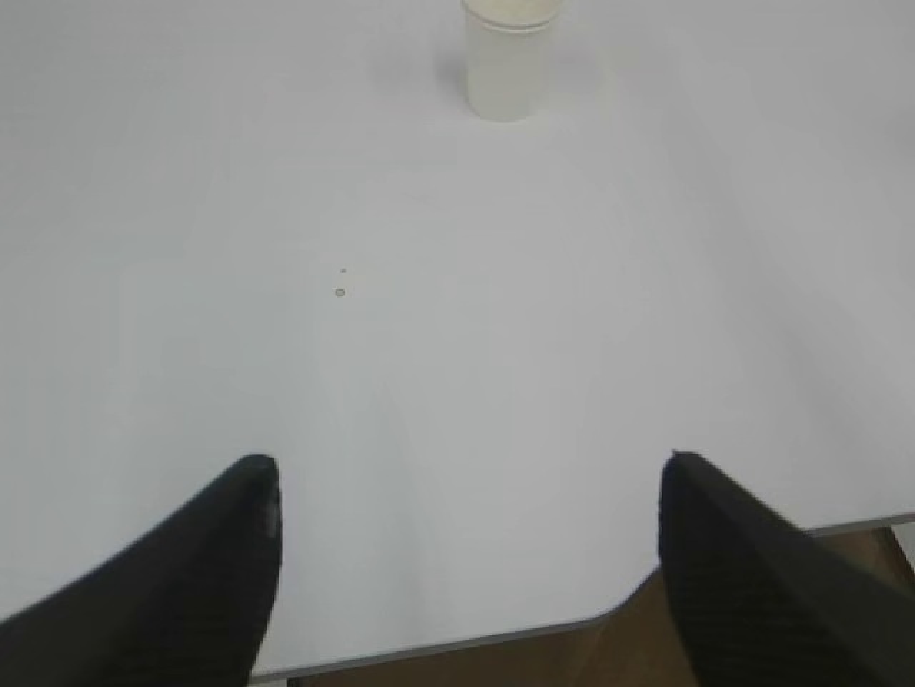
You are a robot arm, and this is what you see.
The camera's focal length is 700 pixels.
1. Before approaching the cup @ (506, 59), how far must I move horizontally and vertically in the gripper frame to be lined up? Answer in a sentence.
The alignment correction needed for the cup @ (506, 59) in the end effector's frame is 29 millimetres right and 65 millimetres up.
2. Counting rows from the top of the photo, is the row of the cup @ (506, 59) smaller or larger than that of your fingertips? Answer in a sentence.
The row number is smaller for the cup @ (506, 59).
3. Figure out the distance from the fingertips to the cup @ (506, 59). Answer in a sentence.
The fingertips are 434 millimetres from the cup @ (506, 59).
